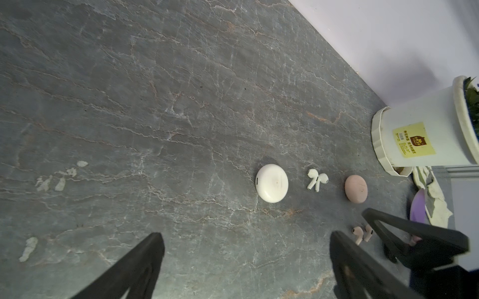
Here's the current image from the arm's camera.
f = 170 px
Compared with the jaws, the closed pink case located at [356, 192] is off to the right.
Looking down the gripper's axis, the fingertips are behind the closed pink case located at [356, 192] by 0.177 m.
